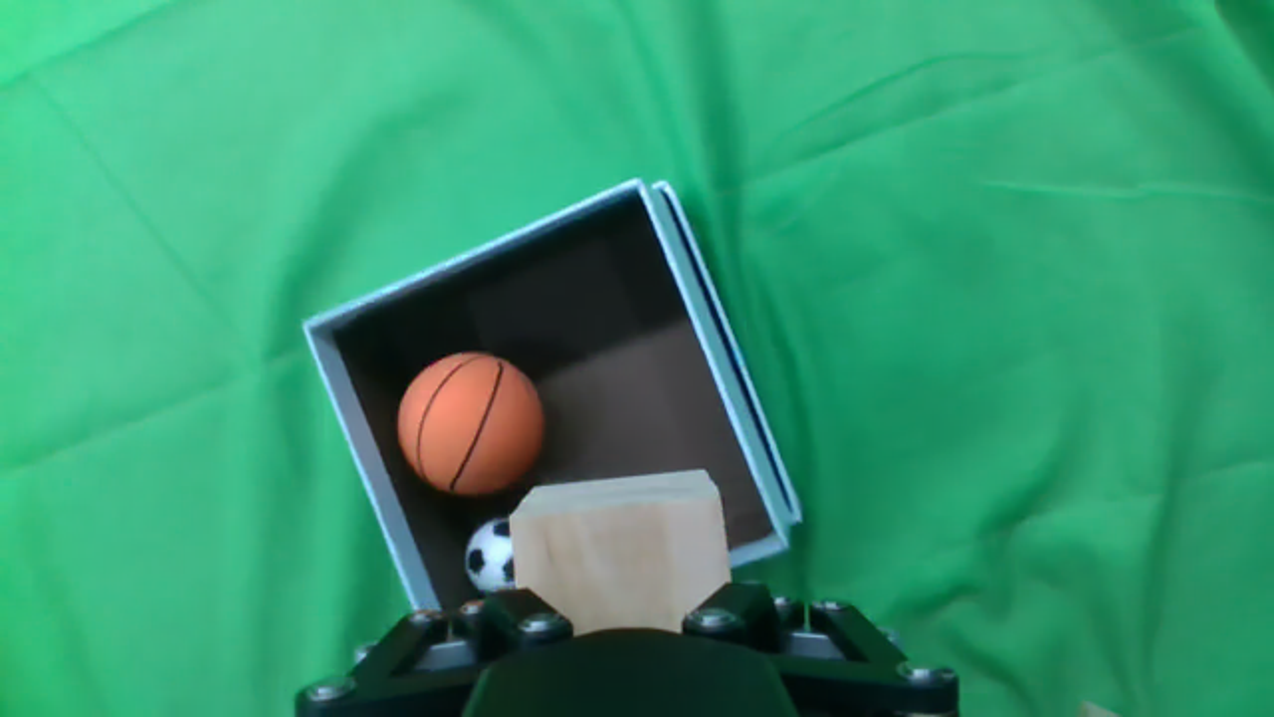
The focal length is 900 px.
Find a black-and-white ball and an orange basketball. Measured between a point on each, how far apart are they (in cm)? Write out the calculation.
Black-and-white ball: at (488, 556), depth: about 38.1 cm
Orange basketball: at (470, 415), depth: about 35.6 cm
Difference in the image plane: about 6.2 cm
Depth difference = 38.1 - 35.6 = 2.5 cm
Straight-line distance = sqrt(difference in the image plane^2 + depth difference^2) = sqrt(6.2^2 + 2.5^2) = 6.7 cm
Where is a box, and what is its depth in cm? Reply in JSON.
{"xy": [582, 297], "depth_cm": 40.6}
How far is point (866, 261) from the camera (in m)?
0.391
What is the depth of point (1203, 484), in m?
0.376
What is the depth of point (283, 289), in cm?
42.9
